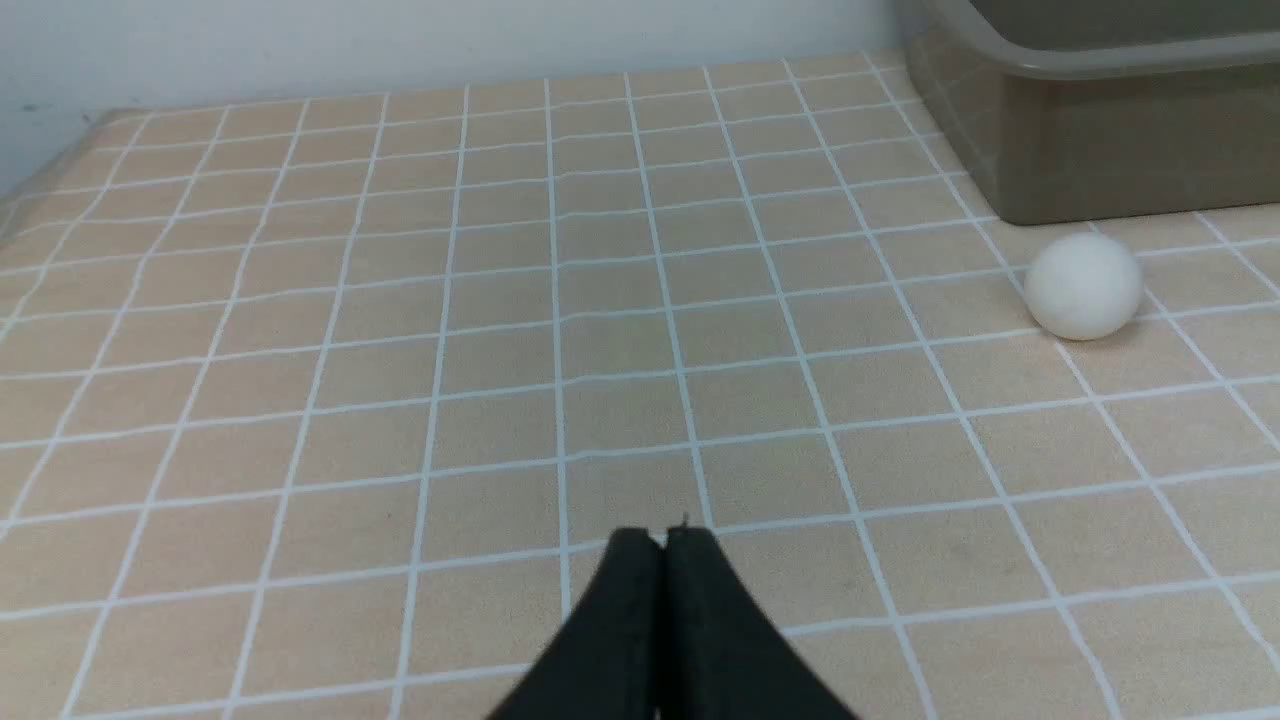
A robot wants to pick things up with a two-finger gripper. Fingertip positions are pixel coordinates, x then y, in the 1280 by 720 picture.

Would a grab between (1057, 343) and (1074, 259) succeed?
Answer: No

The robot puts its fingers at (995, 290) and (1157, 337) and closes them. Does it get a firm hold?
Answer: Yes

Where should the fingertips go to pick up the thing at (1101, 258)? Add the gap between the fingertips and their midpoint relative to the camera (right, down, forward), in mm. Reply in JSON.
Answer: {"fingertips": [[990, 293], [1161, 335]], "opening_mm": 61, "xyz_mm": [164, -22, 346]}

